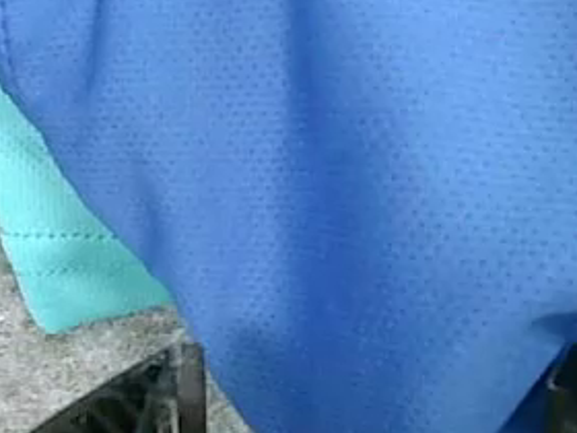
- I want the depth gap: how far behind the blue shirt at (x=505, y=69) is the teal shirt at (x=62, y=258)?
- 2.3 inches
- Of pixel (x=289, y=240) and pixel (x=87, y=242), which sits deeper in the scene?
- pixel (x=87, y=242)
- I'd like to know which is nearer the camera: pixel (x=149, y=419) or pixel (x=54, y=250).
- pixel (x=149, y=419)
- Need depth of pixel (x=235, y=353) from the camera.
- 4.9 inches
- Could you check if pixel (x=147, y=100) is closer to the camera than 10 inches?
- yep
